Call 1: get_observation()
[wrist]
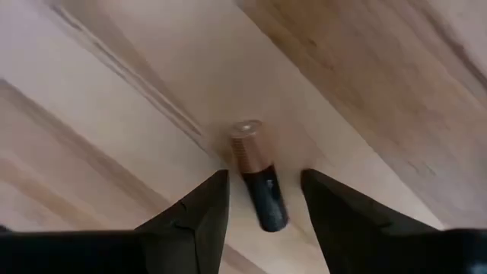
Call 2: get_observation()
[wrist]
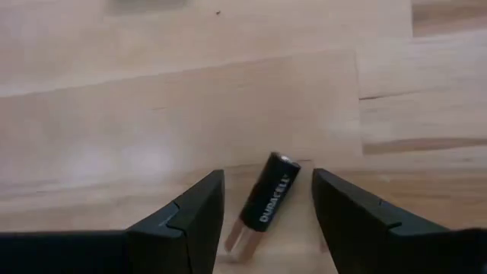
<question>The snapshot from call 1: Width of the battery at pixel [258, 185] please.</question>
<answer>0.6 in.</answer>
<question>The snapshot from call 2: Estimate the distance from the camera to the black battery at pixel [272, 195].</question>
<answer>4.4 in.</answer>
